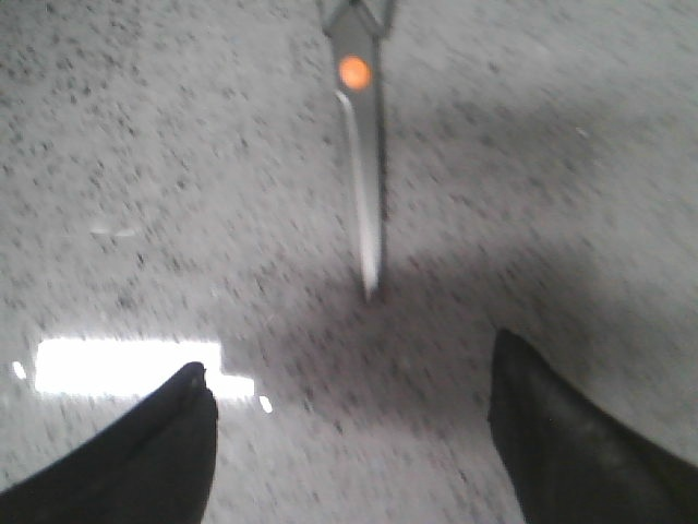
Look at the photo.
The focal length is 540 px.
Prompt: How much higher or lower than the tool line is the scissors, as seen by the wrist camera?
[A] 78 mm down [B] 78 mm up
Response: B

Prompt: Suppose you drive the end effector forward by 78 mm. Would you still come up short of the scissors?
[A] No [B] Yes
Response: B

